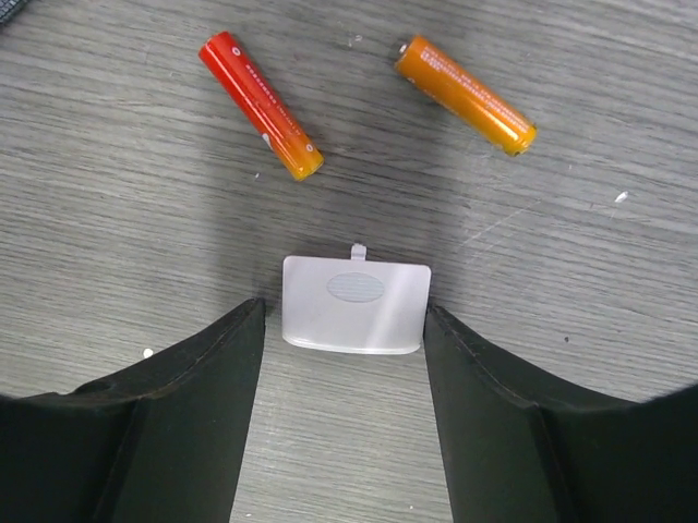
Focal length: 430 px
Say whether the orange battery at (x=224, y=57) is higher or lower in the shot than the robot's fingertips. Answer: higher
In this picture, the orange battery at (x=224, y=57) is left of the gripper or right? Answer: left
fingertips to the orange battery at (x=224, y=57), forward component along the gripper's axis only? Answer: 28mm
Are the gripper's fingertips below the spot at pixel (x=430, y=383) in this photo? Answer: no
